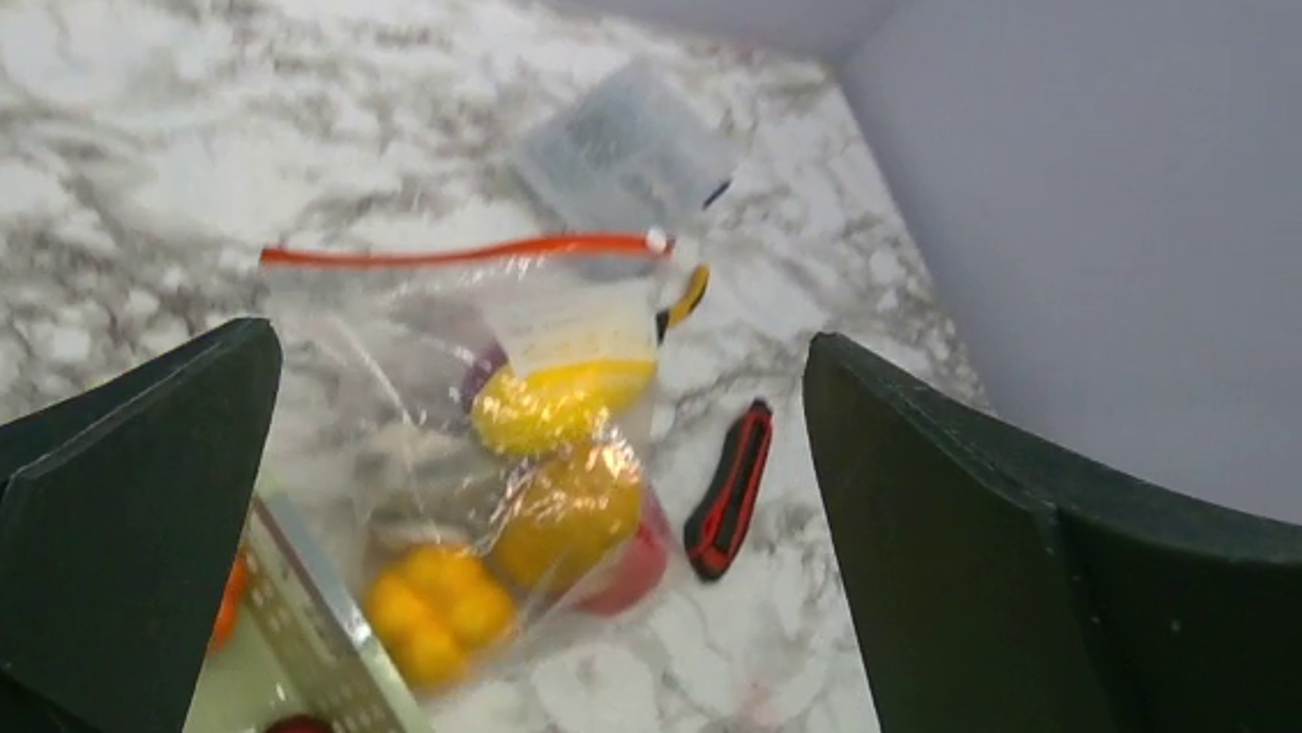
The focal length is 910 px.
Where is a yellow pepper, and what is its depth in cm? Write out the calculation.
Position in the image: (438, 609)
Edges: (388, 648), (488, 574)
Span in pixels = √((488 − 388)² + (648 − 574)²) = 124 px
Real span ≈ 5.6 cm
Depth = focal length × real span / span in pixels = 910 × 5.6 / 124 = 41.1 cm
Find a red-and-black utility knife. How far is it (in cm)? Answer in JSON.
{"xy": [715, 529], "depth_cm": 61.3}
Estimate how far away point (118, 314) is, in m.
0.499
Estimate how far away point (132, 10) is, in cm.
60.8
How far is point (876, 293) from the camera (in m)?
0.889
